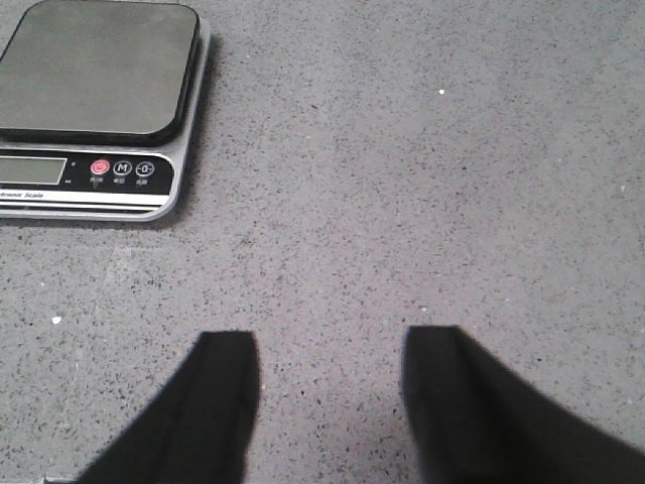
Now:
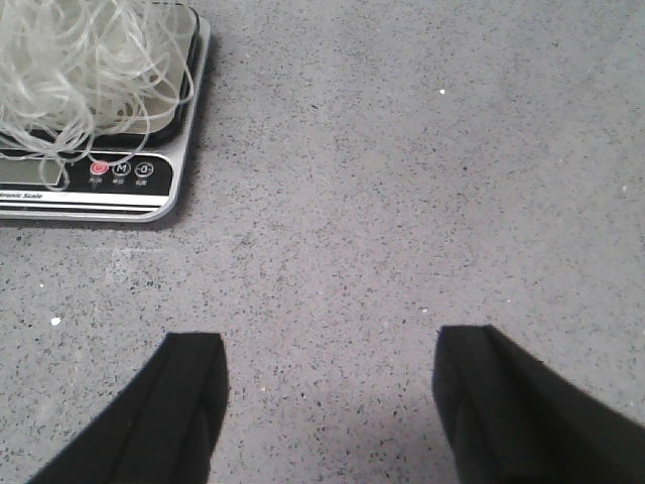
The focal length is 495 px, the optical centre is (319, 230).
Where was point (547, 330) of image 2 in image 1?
[546, 328]
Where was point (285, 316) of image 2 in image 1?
[285, 314]
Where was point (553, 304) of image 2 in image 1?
[552, 302]
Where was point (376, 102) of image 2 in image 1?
[375, 102]
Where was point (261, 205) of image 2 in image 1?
[261, 204]
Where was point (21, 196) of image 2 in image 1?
[22, 195]
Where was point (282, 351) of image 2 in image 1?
[282, 349]
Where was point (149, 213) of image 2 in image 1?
[150, 212]
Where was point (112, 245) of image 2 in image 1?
[113, 244]
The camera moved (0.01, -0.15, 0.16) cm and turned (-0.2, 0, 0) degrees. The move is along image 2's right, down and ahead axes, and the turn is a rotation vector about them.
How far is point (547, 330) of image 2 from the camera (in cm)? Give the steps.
Same point in image 1: (546, 328)
Lens distortion: small
Corrected for the turn = (546, 328) rotated by (0.2, 0, 0) degrees = (546, 326)
Shift in y = 326 − 330 = -4 px, too small to triangulate
Estimated depth ≈ 30.5 cm
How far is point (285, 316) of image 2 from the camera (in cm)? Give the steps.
Same point in image 1: (285, 314)
Lens distortion: small
Corrected for the turn = (285, 314) rotated by (0.2, 0, 0) degrees = (285, 312)
Shift in y = 312 − 316 = -4 px, too small to triangulate
Estimated depth ≈ 30.4 cm
